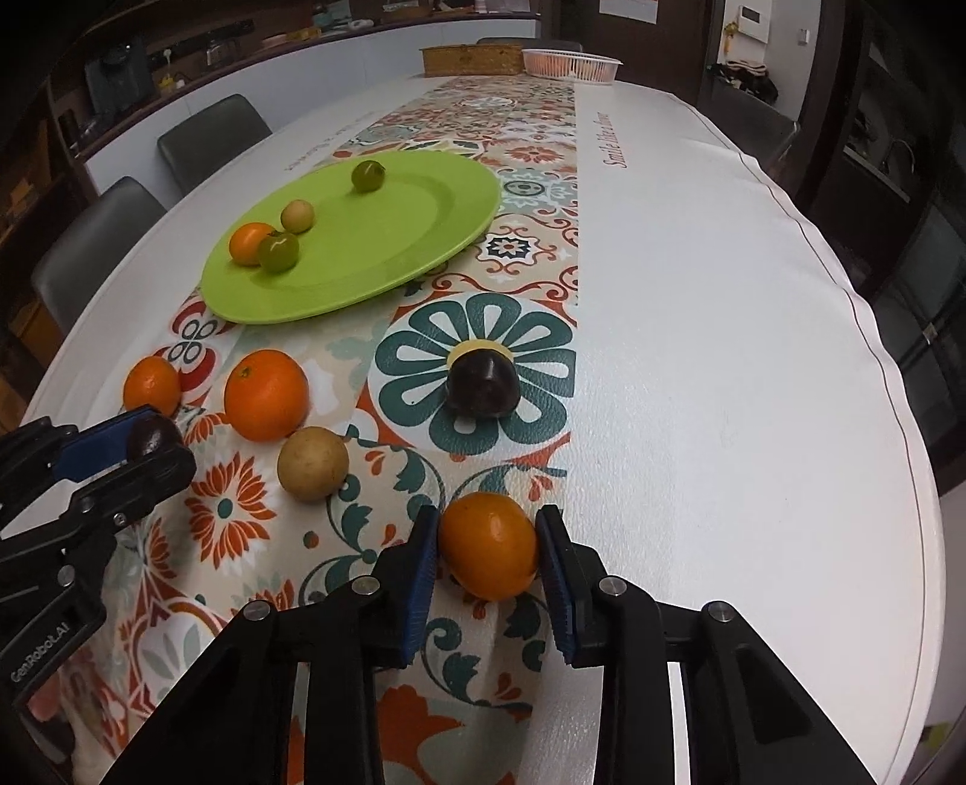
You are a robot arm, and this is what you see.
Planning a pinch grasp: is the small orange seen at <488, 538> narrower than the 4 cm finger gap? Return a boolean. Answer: True
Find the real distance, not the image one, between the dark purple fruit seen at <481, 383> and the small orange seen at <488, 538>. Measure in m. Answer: Approximately 0.057 m.
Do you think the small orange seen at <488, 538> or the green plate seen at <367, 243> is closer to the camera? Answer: The small orange.
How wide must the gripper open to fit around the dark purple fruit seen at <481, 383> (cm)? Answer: Approximately 2.7 cm.
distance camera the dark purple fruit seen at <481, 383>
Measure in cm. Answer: Approximately 13.5 cm.
